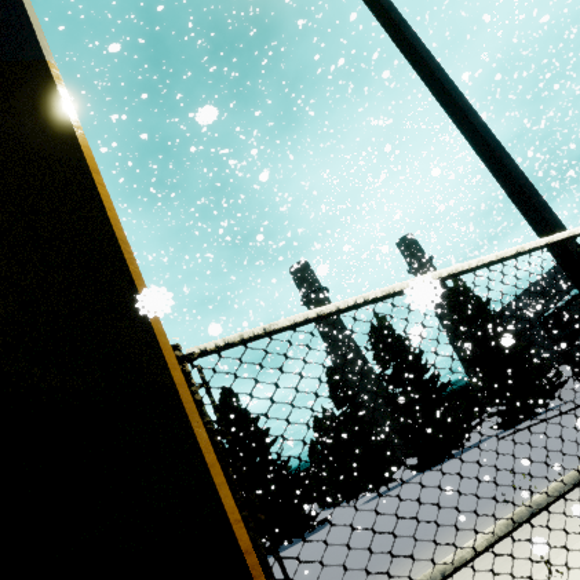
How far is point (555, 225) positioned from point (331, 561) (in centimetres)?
1425

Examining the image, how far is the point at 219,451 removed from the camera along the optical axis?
84.3 inches

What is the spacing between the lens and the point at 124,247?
7.87ft

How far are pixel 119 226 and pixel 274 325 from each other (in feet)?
3.24

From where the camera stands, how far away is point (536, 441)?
1759cm

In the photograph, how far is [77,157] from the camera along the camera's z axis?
2633mm

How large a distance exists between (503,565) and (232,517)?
6330 mm

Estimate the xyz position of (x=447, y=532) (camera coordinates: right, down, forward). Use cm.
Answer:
(382, 594, 979)

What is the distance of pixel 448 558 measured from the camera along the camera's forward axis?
2104 mm

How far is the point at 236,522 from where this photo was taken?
1769mm

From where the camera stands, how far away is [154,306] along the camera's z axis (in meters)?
2.10

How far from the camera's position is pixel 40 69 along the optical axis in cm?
294

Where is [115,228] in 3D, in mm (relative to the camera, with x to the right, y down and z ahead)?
(-906, -295, 2440)

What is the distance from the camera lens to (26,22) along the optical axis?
3132 millimetres

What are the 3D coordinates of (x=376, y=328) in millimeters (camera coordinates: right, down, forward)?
(7928, 3800, 39375)
